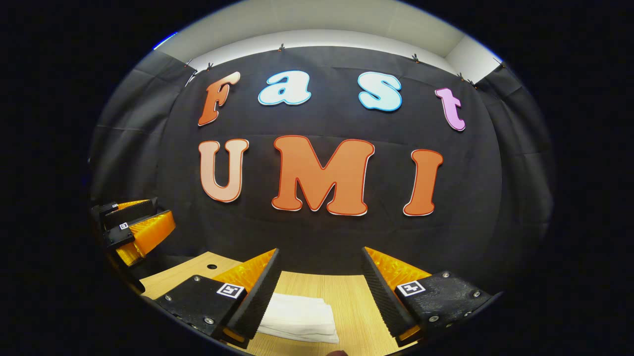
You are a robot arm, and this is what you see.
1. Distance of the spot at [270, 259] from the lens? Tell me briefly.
Estimated at 12.2 centimeters.
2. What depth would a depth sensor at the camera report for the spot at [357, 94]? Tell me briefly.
Around 54.9 centimeters.
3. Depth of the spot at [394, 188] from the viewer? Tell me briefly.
Depth: 54.0 centimeters.
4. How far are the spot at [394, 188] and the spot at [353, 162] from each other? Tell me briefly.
~18.9 centimeters
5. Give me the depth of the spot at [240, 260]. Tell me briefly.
About 61.8 centimeters.
